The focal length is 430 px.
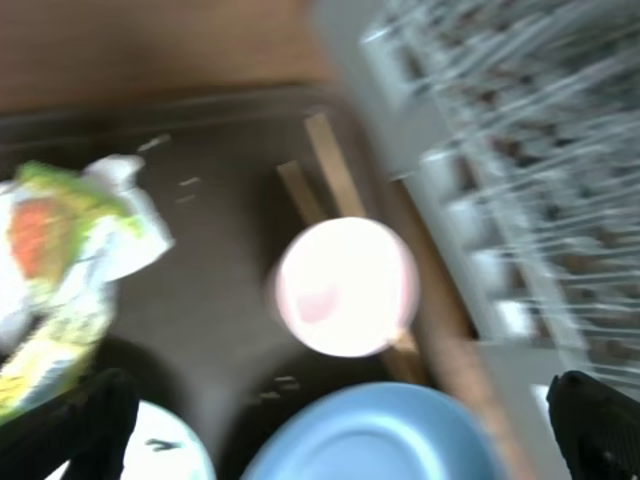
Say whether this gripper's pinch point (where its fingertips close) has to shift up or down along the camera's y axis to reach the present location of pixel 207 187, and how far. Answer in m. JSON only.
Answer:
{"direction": "up", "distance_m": 0.071}

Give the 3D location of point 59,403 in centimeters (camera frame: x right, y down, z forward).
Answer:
(-4.5, 2.8, 7.7)

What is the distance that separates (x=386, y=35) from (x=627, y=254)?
0.32 meters

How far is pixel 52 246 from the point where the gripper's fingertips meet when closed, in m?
0.20

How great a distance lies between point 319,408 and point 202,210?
0.504 feet

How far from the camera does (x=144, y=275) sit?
289 mm

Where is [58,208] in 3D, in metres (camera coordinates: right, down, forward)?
(-0.137, -0.016, 0.235)

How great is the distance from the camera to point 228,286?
30.3 cm

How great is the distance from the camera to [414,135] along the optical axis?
306mm

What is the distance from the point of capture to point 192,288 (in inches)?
11.65

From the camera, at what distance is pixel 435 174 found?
0.30 meters

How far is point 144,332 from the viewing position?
0.930 feet

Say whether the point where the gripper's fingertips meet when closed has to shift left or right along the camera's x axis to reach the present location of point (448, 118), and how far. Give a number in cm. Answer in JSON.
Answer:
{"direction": "right", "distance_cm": 7.8}

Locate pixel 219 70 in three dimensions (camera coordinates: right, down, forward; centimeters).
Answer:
(-7.5, -12.7, 32.7)

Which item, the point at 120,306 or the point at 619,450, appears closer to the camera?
the point at 619,450

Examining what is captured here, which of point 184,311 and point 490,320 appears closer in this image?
point 184,311

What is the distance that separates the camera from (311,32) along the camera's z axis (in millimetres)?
354

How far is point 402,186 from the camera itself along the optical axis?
0.35m

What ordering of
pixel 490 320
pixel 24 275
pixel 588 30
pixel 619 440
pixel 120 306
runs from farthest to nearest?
pixel 588 30
pixel 490 320
pixel 120 306
pixel 24 275
pixel 619 440

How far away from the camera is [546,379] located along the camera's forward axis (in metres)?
0.30

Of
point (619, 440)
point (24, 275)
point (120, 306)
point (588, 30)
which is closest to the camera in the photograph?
point (619, 440)

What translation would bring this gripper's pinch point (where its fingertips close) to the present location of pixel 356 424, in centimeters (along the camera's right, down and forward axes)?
(2.1, 9.8, 21.3)

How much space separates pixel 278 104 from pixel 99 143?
126 millimetres

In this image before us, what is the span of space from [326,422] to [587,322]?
0.27 meters

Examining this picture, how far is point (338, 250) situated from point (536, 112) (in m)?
0.28

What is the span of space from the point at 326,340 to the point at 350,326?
0.056ft

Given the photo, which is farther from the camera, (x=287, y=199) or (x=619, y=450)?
(x=287, y=199)
